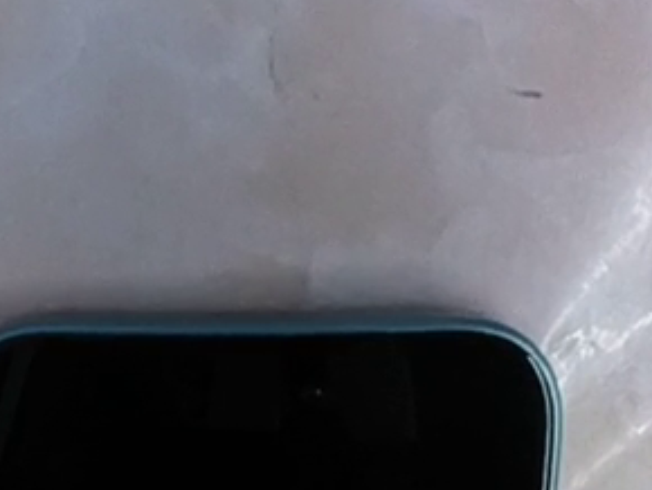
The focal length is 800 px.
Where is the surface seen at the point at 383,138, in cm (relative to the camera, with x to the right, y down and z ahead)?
(0.7, -1.3, 9.4)

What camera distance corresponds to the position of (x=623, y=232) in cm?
9.8

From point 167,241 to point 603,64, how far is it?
0.059 meters

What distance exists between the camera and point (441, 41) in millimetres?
94

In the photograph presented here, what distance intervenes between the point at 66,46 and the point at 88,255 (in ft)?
0.084

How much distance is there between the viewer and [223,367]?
3.59 inches

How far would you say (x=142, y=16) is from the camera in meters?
0.091

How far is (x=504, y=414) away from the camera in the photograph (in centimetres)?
9.5

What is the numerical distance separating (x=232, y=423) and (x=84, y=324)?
0.071 feet

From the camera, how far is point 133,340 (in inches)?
3.56

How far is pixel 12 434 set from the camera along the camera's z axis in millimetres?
90

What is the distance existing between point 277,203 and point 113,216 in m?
0.020

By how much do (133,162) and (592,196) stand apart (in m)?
0.057

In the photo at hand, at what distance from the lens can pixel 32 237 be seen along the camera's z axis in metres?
0.092

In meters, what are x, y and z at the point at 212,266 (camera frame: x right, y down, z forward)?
(-0.013, 0.003, 0.094)

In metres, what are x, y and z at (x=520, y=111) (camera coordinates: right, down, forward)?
(0.024, -0.016, 0.095)

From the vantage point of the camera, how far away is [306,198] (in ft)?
0.309

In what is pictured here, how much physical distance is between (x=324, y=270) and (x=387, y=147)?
17 mm
